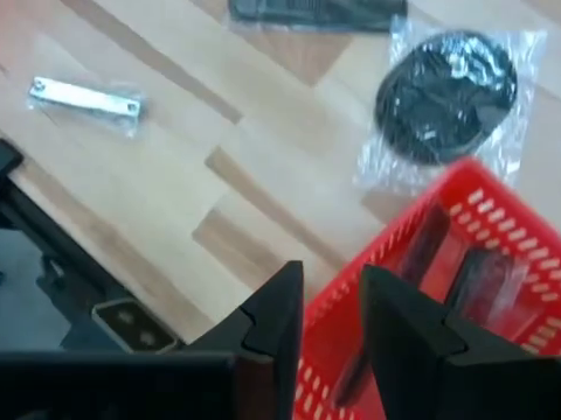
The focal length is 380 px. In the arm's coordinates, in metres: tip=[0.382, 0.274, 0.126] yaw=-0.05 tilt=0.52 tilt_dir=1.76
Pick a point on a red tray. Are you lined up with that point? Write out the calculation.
Red tray: pixel (530, 250)
Going straight down, the gripper lands at: (340, 272)
Error right in the image ≈ 0.098 m
Error up in the image ≈ 0.012 m
Image right, in the arm's axes = (cos(yaw), sin(yaw)) = (cos(-0.05), sin(-0.05)) = (0.999, -0.050)
Image up, in the arm's axes = (-sin(yaw), cos(yaw)) = (0.050, 0.999)
Move = error right * image right + error up * image up = 0.098 * (0.999, -0.050) + 0.012 * (0.050, 0.999) = (0.099, 0.007) m
Target = tip + move = (0.382, 0.274) + (0.099, 0.007) = (0.481, 0.281) m
Length of the move = sqrt(0.099^2 + 0.007^2) = 0.099 m
Lined up (within 0.02 m)? 0.099 >= 0.02, so no
